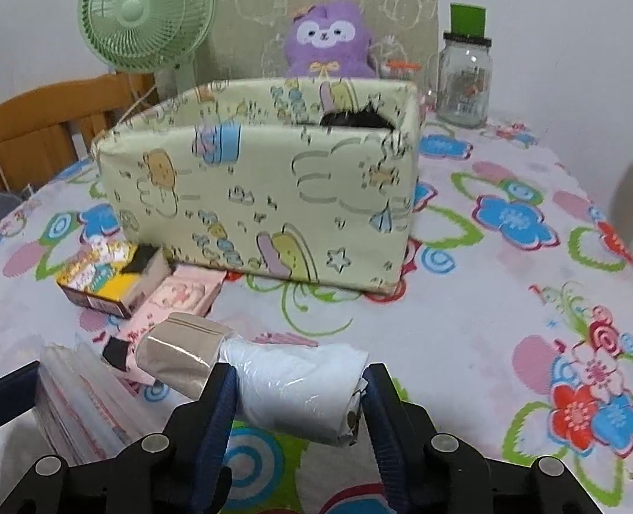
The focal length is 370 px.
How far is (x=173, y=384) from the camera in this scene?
0.124 metres

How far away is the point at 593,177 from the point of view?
1.959ft

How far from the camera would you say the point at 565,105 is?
1.754ft

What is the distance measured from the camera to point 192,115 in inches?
11.57

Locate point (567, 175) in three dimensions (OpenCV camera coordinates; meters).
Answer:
(0.313, -0.107, 0.370)

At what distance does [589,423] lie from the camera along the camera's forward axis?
0.135 meters

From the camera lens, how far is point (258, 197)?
0.192 m

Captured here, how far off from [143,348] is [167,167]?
0.359 feet

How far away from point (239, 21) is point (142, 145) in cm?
54.2

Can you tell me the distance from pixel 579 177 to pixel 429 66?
387 mm

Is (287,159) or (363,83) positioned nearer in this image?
(287,159)

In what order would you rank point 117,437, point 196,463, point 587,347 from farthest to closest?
point 587,347, point 117,437, point 196,463

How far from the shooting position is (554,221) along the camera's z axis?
28.4 cm

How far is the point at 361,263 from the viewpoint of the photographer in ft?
0.664

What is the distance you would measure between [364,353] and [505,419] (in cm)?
9.2

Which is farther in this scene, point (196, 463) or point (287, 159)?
point (287, 159)

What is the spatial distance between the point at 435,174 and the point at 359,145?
219mm

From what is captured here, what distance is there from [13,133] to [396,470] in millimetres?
1191

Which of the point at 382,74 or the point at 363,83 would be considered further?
the point at 382,74

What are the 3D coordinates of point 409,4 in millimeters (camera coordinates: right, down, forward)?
(164, -437, 506)

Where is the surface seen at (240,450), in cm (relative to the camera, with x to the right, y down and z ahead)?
(-3.3, 8.5, 14.3)

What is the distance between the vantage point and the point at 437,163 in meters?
0.374

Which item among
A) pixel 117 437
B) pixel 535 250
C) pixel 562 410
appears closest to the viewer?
pixel 117 437
